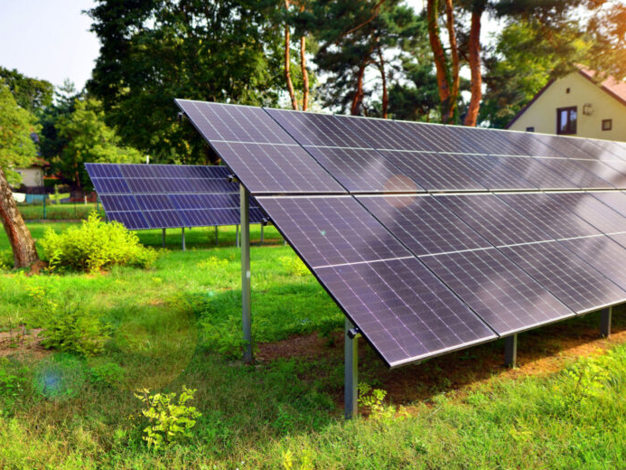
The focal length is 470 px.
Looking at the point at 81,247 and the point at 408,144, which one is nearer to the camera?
the point at 408,144

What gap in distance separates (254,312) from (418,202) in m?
4.55

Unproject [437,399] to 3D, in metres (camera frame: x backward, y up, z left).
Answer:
(-5.88, -2.07, -1.57)

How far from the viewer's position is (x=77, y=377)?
255 inches

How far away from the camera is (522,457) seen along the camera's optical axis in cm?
455

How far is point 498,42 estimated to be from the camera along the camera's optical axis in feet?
112

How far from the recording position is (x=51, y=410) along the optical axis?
5.58m

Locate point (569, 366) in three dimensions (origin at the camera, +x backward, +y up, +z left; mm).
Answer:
(-6801, -1917, -3743)

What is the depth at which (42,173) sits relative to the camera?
6461 centimetres

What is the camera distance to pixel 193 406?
5.71 meters

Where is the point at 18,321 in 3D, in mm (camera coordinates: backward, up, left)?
(-9107, -1656, 5651)

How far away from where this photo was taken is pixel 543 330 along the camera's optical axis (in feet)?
29.8

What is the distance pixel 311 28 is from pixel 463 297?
20.5 meters

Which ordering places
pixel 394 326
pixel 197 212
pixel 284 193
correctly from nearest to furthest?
pixel 394 326
pixel 284 193
pixel 197 212

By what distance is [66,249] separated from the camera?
14.1 m

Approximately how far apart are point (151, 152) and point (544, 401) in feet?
94.0

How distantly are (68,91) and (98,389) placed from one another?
74.0 meters

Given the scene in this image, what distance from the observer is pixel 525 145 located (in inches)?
472

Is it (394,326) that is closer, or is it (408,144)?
(394,326)

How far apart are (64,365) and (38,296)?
128 inches

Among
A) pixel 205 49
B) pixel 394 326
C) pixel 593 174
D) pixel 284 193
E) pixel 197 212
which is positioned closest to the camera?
pixel 394 326

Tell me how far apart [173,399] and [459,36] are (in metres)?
27.7

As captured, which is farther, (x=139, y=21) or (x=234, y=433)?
(x=139, y=21)
